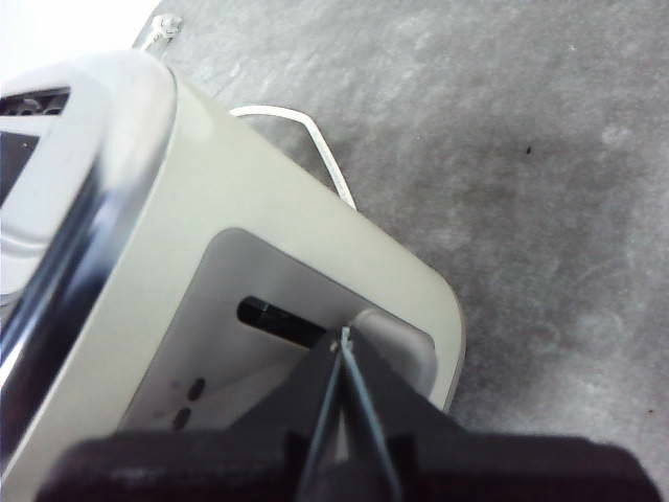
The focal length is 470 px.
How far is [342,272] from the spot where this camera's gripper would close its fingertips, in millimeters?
29

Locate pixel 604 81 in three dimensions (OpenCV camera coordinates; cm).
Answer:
(13.0, -8.3, 23.4)

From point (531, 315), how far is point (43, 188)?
7.44 inches

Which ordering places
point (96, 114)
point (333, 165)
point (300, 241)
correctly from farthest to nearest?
point (333, 165) > point (300, 241) > point (96, 114)

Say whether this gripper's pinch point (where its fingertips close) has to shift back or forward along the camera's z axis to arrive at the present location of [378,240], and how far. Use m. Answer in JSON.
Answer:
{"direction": "forward", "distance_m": 0.041}

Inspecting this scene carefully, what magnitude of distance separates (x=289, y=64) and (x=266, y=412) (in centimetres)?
41.7

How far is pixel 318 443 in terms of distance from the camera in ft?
0.28

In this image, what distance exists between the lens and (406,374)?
0.550ft

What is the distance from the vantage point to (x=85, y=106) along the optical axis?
114 mm

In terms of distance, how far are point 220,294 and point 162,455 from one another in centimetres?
5.9

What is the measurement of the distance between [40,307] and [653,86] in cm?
25.3

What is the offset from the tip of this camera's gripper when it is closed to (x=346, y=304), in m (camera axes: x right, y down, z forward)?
(0.000, -0.013, 0.020)

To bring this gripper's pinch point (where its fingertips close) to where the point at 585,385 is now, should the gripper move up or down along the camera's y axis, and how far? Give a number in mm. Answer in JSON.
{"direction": "down", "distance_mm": 24}

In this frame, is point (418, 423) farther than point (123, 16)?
No

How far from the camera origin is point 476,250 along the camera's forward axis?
0.24 metres

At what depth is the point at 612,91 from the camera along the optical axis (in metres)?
0.23

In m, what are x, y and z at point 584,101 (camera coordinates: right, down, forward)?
(0.121, -0.074, 0.237)

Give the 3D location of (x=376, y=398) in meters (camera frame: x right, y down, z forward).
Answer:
(0.007, 0.029, 0.090)

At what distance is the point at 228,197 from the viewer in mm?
112

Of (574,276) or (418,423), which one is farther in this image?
(574,276)

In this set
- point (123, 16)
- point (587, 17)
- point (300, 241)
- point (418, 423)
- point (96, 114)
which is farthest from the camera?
point (123, 16)

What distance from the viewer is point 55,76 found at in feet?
0.45

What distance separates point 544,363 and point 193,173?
0.16 meters

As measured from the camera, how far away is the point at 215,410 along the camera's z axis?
117 mm

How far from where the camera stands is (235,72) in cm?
51.6

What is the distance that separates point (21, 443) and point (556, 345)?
18.7cm

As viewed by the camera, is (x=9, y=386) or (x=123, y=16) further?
(x=123, y=16)
